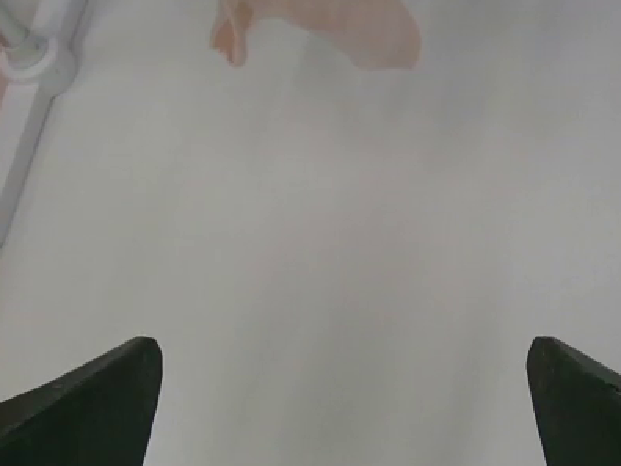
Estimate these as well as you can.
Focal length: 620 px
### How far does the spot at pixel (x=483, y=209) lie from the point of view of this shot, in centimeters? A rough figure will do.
42 cm

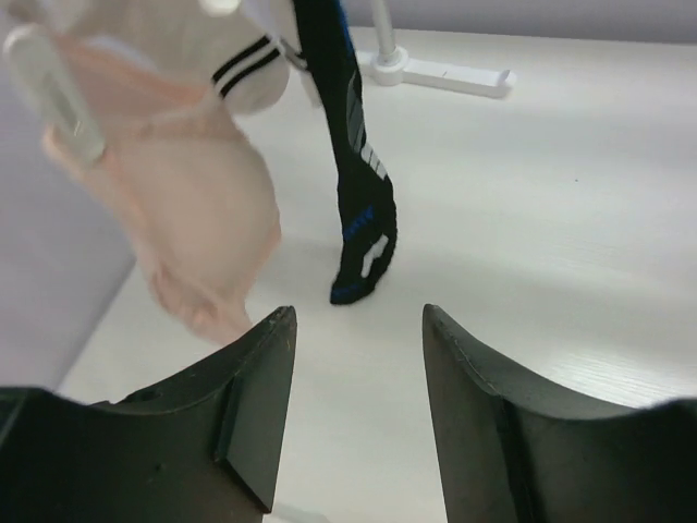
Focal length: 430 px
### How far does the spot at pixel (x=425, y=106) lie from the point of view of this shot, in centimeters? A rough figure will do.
60 cm

